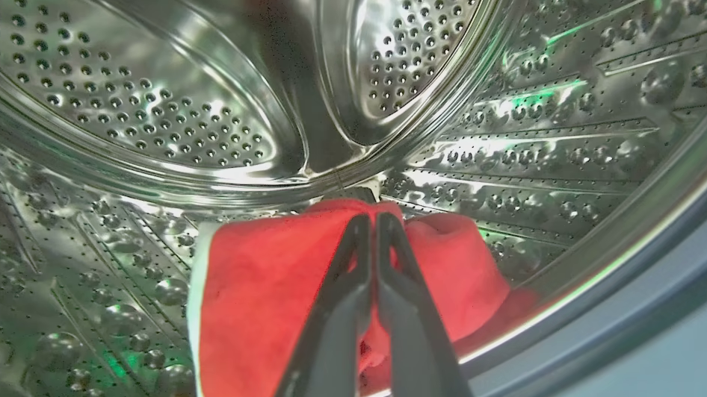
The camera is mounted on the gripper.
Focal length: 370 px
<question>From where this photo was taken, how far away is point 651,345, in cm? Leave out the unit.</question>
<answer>15.2</answer>
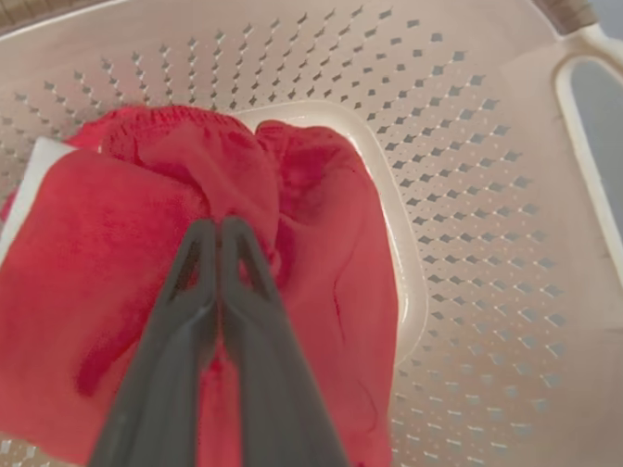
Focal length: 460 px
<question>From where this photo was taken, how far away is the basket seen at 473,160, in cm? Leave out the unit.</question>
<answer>27.7</answer>
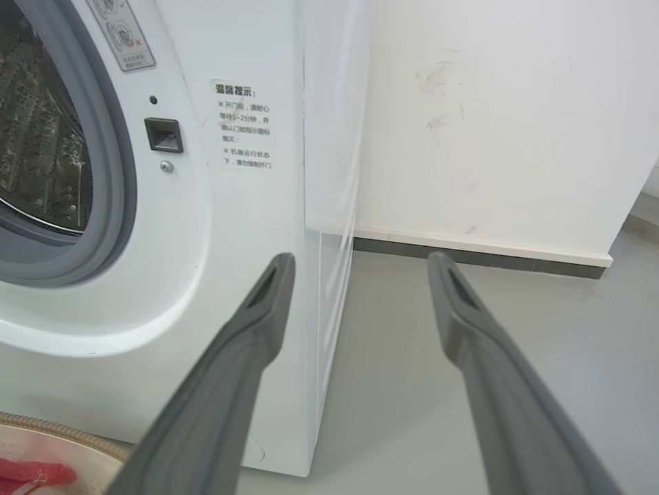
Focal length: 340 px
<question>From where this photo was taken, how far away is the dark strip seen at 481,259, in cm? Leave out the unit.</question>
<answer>90.7</answer>
